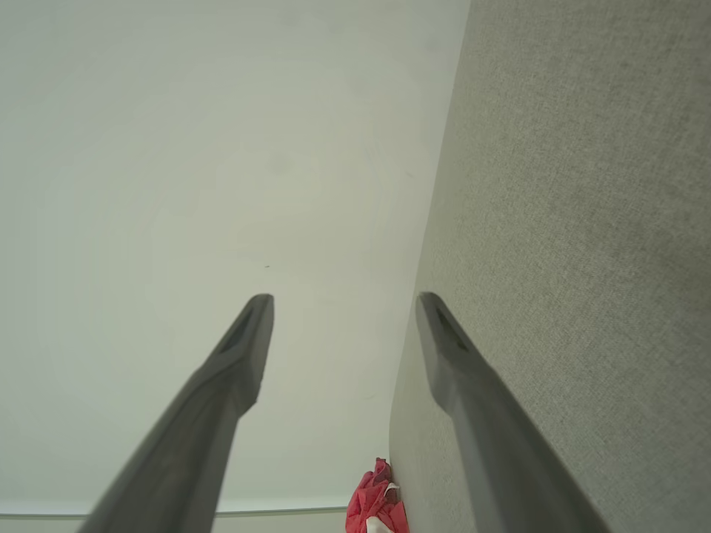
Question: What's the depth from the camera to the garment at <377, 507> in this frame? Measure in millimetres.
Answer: 531 millimetres

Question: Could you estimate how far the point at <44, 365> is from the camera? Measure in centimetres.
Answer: 80.7 centimetres

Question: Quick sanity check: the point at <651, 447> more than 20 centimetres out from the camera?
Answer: no

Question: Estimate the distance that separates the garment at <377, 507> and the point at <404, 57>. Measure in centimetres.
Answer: 65.7 centimetres

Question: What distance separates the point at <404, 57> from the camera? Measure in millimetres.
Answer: 506 millimetres

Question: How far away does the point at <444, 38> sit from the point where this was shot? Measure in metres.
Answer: 0.494 metres

